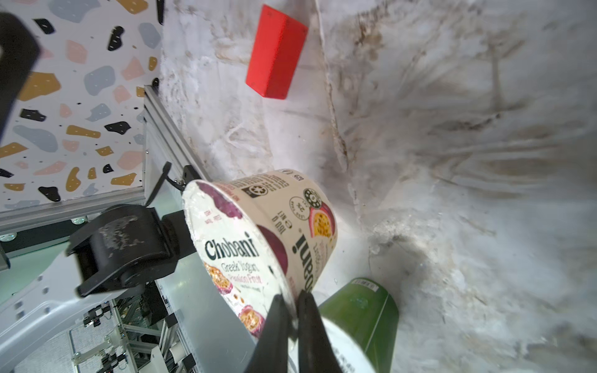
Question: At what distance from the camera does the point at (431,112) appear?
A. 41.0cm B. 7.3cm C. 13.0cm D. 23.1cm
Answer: C

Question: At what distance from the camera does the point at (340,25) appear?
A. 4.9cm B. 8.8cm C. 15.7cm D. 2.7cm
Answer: C

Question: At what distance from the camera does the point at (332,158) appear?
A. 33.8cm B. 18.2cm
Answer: B

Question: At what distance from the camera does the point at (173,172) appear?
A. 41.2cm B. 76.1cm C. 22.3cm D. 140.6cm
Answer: A

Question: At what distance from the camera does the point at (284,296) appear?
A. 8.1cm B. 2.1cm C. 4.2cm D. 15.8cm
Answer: A

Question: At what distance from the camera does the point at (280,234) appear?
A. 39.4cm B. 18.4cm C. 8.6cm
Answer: C

